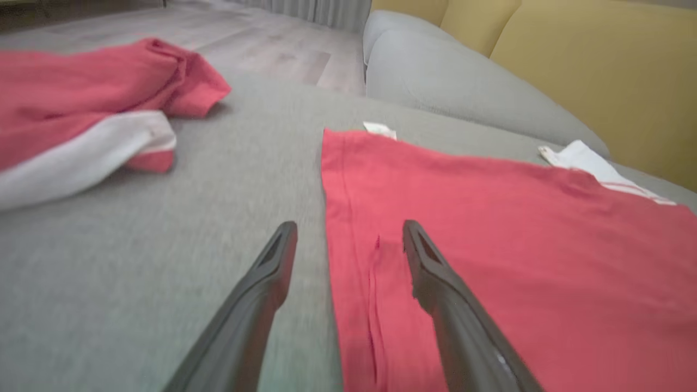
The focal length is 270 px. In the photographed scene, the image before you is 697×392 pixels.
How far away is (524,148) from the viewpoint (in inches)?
13.00

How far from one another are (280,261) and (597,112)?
1016 mm

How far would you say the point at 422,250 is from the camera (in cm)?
9.2

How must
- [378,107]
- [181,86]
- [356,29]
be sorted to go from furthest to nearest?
[356,29] > [378,107] > [181,86]

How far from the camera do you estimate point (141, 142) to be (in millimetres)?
153

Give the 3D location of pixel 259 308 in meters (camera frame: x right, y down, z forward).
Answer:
(-0.023, 0.026, 0.070)

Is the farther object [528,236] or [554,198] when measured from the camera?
[554,198]

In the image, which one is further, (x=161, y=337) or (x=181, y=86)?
(x=181, y=86)

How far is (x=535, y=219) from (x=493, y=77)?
780 mm

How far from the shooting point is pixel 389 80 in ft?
2.488

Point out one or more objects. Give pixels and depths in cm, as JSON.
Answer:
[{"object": "shirt", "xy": [489, 245], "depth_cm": 17.7}]

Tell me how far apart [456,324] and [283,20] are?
11.233ft

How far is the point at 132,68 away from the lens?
170 millimetres

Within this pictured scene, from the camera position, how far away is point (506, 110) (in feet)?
1.926

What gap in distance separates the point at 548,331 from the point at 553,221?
10.3cm

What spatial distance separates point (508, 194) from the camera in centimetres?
22.4

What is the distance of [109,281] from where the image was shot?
117 mm

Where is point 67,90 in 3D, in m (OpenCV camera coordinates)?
(-0.168, -0.070, 0.149)
